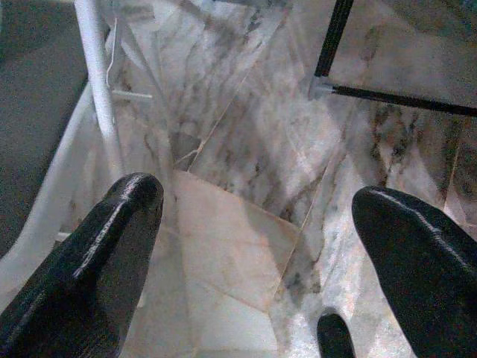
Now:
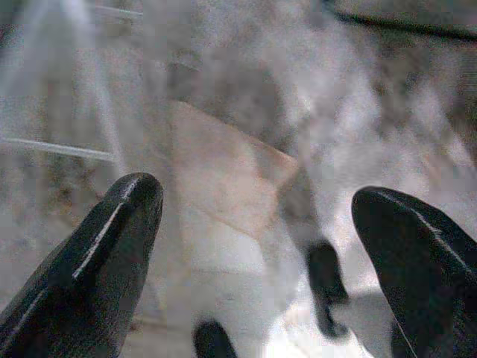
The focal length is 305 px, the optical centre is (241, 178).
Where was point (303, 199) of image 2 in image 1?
[308, 268]
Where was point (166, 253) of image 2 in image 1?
[173, 331]
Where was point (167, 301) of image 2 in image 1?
out of view
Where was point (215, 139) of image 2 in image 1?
[220, 208]
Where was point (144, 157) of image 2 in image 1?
hidden
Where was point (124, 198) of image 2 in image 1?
on the gripper
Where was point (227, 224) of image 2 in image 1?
[234, 296]
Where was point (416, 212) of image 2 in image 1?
on the gripper
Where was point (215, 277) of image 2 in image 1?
out of view
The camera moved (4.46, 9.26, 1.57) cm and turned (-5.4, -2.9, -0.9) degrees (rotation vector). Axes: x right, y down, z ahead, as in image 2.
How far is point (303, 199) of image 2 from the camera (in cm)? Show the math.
In image 1: (308, 268)
Lens distortion: small
With the camera's turn undone = (308, 268) rotated by (5.4, 2.9, 0.9) degrees = (321, 240)
Shift in y = 240 - 199 = 41 px
Pixels from centre = 240 - 178 = 62 px
Depth = (focal length * move down - pixels from centre * move ahead) / shift = (305 * 9.26 - 62 * 1.57) / 41 = (2824.3 - 97.34) / 41 = 2726.96 / 41 = 66.5 cm
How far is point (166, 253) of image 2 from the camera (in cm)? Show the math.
In image 1: (173, 331)
Lens distortion: small
With the camera's turn undone = (173, 331) rotated by (5.4, 2.9, 0.9) degrees = (189, 294)
Shift in y = 294 - 253 = 41 px
Pixels from centre = 294 - 178 = 116 px
Depth = (focal length * move down - pixels from centre * move ahead) / shift = (305 * 9.26 - 116 * 1.57) / 41 = (2824.3 - 182.12) / 41 = 2642.18 / 41 = 64.4 cm
